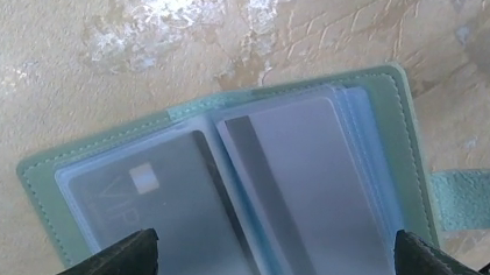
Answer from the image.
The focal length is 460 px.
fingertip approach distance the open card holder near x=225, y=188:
3.9 cm
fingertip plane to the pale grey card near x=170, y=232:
2.4 cm
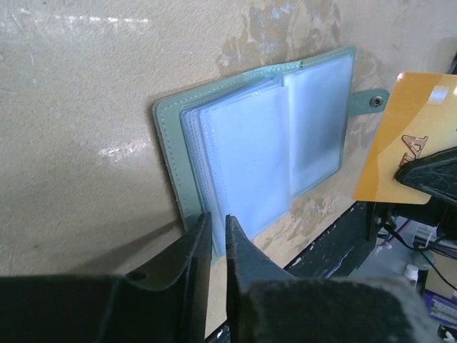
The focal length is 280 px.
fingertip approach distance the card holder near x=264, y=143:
4.7 cm
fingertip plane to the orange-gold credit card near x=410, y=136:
4.9 cm
